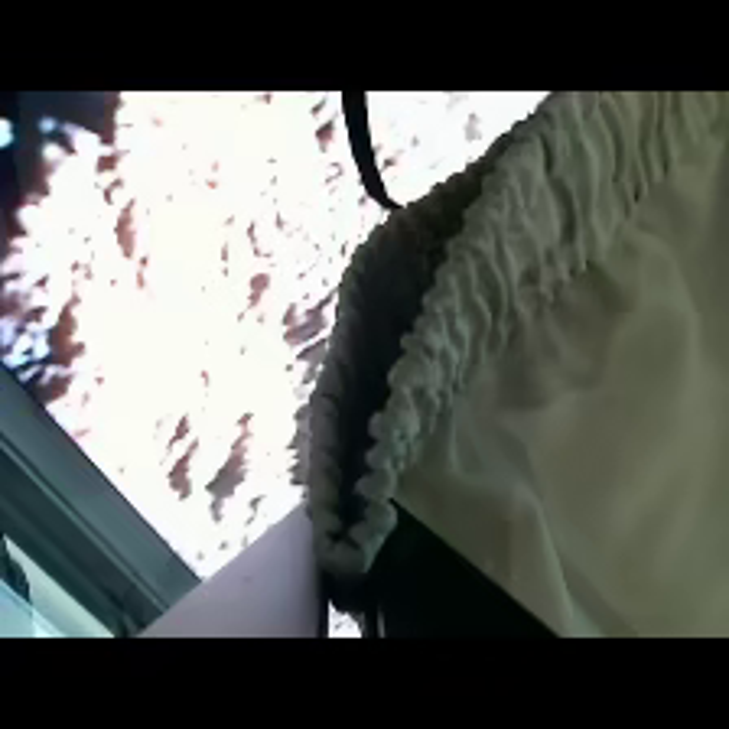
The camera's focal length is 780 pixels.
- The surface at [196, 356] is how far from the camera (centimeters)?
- 18.6cm
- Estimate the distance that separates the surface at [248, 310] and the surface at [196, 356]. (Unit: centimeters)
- 1.6cm
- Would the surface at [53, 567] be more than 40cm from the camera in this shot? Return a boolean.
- false
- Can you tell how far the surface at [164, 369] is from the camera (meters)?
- 0.184m
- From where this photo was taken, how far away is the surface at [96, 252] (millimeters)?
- 170mm
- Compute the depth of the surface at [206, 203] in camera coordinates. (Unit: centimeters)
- 17.6cm
